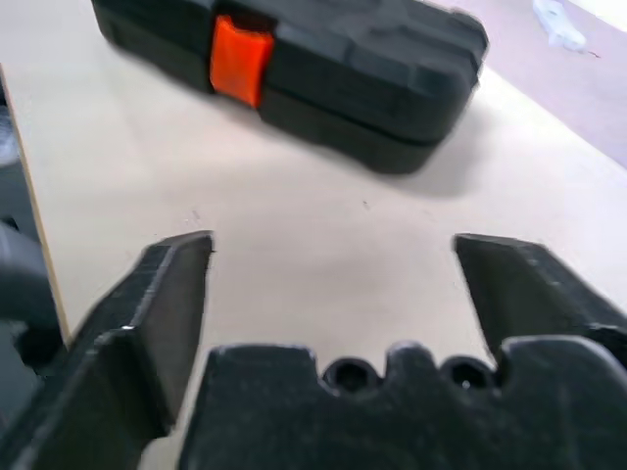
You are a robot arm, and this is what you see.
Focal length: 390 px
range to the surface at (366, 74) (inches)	7
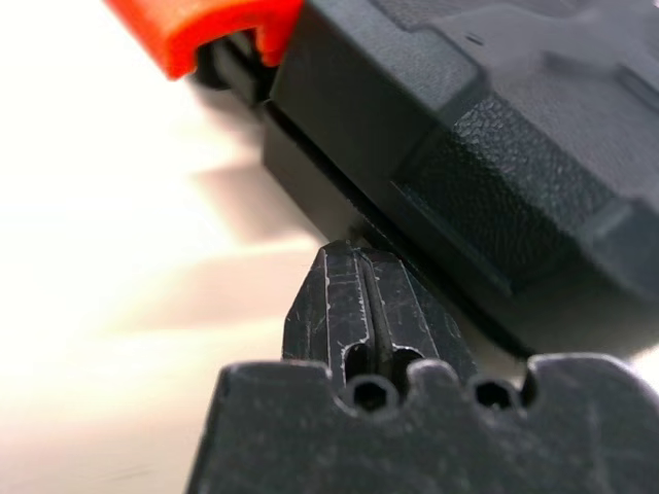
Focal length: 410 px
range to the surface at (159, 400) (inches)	4
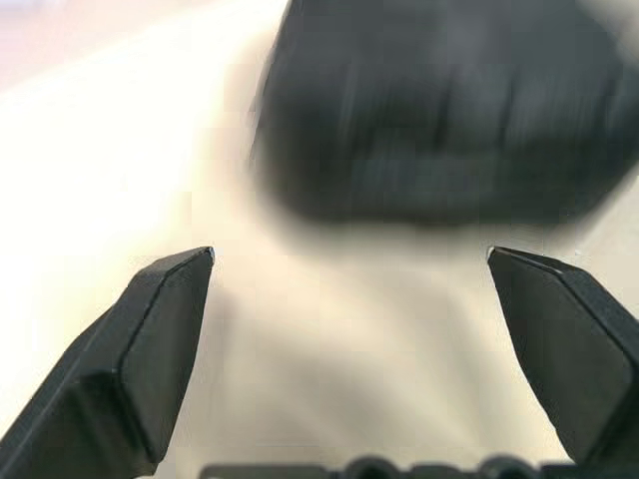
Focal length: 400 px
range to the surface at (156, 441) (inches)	3
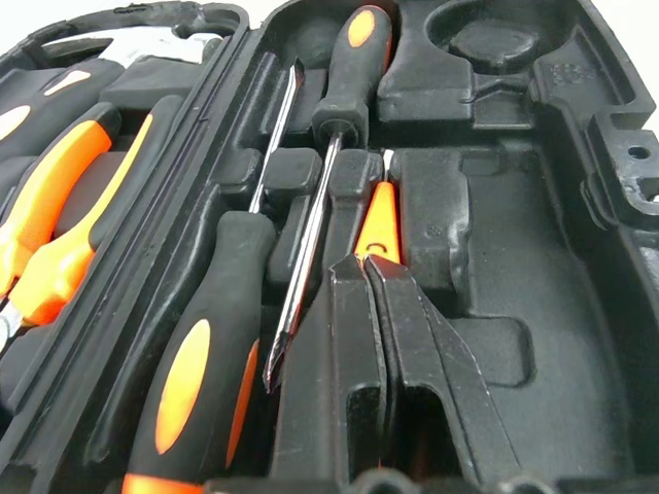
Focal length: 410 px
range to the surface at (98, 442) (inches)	4
